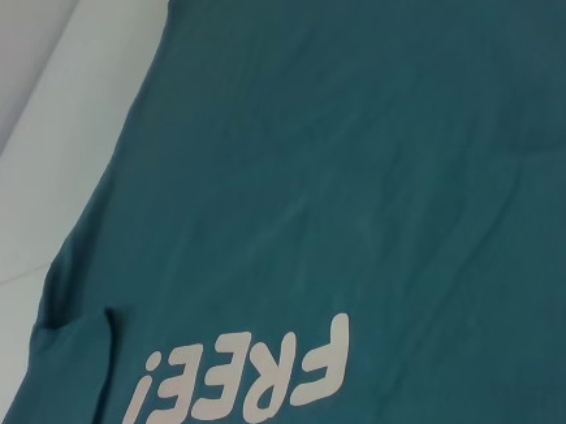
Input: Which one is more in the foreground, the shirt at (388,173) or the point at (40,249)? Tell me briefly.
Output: Should be the shirt at (388,173).
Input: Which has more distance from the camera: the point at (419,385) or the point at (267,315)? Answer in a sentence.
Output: The point at (267,315) is more distant.
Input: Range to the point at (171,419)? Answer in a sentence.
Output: It's roughly 450 millimeters from the lens.
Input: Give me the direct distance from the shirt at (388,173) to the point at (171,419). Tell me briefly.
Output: Best guess: 188 millimeters.
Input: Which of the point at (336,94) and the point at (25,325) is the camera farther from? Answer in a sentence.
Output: The point at (25,325) lies farther out.
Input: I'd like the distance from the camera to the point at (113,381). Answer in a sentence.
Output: I'd say 518 millimeters.
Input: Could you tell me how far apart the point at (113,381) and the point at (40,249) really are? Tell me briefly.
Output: Around 281 millimeters.
